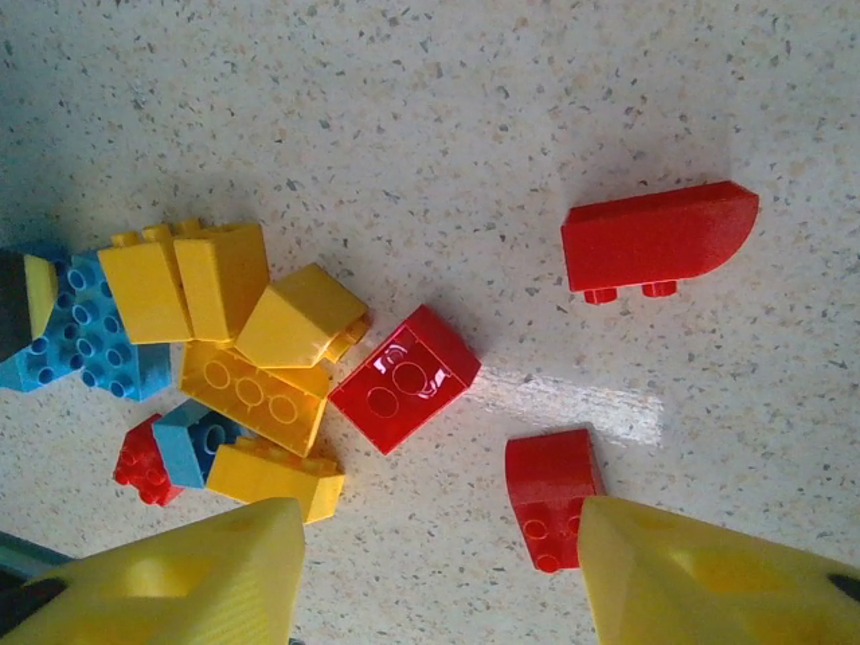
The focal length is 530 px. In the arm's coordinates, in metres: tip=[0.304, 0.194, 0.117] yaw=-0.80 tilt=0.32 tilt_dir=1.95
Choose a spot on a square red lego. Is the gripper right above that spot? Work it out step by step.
Square red lego: pixel (403, 379)
Where the gripper would land: (526, 329)
Offset right in the picture ≈ -0.039 m
Offset up in the picture ≈ -0.016 m
Picture right, in the arm's axes = (cos(yaw), sin(yaw)) = (cos(-0.80), sin(-0.80)) = (0.697, -0.717)
Picture up, in the arm's axes = (-sin(yaw), cos(yaw)) = (0.717, 0.697)
Move = offset right × picture right + offset up × picture up = -0.039 × (0.697, -0.717) + (-0.016) × (0.717, 0.697) = (-0.039, 0.017) m
Goal = tip + move = (0.304, 0.194) + (-0.039, 0.017) = (0.265, 0.211) m
Length of the move = √((-0.039)² + 0.017²) = 0.043 m
Lined up (within 0.02 m)? 0.043 ≥ 0.02, so no
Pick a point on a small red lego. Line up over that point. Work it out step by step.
Small red lego: pixel (551, 491)
Where the gripper would land: (526, 329)
Offset right in the picture ≈ 0.014 m
Offset up in the picture ≈ -0.056 m
Picture right, in the arm's axes = (cos(yaw), sin(yaw)) = (cos(-0.80), sin(-0.80)) = (0.697, -0.717)
Picture up, in the arm's axes = (-sin(yaw), cos(yaw)) = (0.717, 0.697)
Move = offset right × picture right + offset up × picture up = 0.014 × (0.697, -0.717) + (-0.056) × (0.717, 0.697) = (-0.030, -0.049) m
Goal = tip + move = (0.304, 0.194) + (-0.030, -0.049) = (0.274, 0.145) m
Length of the move = √((-0.030)² + (-0.049)²) = 0.057 m
Lined up before the move (within 0.02 m)? 0.057 ≥ 0.02, so no
